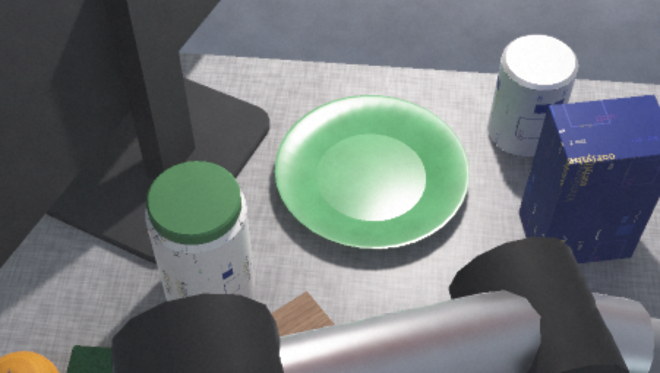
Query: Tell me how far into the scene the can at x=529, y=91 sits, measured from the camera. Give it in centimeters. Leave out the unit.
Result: 95.1
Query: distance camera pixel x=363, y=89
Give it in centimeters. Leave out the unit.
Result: 108.9
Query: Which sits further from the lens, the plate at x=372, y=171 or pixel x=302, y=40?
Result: pixel x=302, y=40
